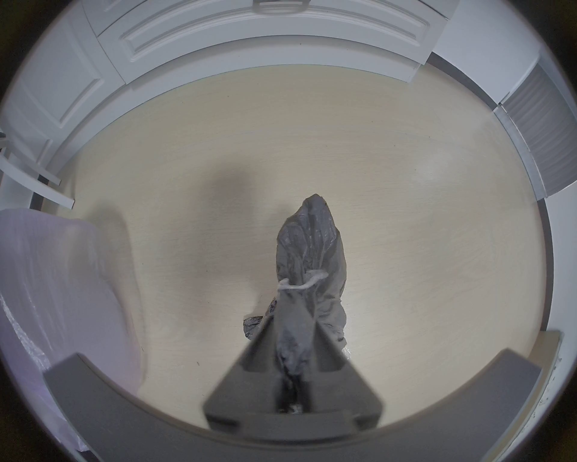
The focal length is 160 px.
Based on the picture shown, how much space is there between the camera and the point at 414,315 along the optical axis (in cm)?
15.3

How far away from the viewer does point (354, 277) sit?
16.6 cm

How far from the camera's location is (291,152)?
0.206 meters

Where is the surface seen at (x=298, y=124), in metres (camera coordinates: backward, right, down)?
(-0.220, 0.017, -0.171)

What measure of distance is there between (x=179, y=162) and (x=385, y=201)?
0.310 meters

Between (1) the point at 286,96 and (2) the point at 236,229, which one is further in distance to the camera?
(1) the point at 286,96

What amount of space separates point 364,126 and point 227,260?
302 mm

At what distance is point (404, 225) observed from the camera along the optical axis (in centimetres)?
18.2

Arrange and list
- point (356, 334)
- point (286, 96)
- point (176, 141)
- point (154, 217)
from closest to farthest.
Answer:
1. point (356, 334)
2. point (154, 217)
3. point (176, 141)
4. point (286, 96)

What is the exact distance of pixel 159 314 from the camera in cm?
15.4

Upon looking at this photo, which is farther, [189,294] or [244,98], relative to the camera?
[244,98]

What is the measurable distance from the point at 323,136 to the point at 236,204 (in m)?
0.164

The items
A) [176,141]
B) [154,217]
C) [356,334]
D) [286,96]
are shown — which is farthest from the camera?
[286,96]

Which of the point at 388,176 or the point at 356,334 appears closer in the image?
the point at 356,334

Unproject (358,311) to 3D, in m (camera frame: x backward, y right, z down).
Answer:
(-0.157, 0.080, 0.091)

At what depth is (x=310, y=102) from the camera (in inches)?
9.31

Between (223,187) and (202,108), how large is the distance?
0.208 m

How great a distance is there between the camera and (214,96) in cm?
24.4

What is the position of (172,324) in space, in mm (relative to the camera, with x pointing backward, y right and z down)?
(-152, -148, 120)

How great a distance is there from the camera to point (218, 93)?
24.7 cm

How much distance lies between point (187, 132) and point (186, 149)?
4.2cm

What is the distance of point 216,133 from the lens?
21.6cm

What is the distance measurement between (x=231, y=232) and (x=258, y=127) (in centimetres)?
17.1
